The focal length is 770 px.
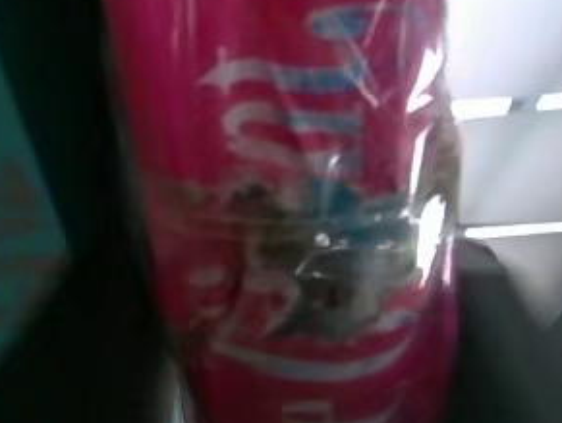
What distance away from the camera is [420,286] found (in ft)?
0.20

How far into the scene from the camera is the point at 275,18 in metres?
0.06

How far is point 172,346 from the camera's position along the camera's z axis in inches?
2.70

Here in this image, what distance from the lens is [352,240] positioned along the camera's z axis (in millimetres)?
59

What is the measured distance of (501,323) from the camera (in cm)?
6.4

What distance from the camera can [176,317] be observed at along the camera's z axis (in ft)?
0.21

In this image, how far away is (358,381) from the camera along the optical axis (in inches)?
2.61

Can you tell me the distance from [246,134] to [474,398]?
27mm

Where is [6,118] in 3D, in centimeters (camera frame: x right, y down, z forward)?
(-2.9, -1.0, 7.7)

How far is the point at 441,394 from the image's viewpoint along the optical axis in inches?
2.58

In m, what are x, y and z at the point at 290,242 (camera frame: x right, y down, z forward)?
(0.001, 0.002, 0.060)

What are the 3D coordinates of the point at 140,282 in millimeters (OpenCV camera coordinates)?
(-13, 7, 71)

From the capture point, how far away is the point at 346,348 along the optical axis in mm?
64

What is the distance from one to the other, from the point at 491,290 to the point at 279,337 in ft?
0.06
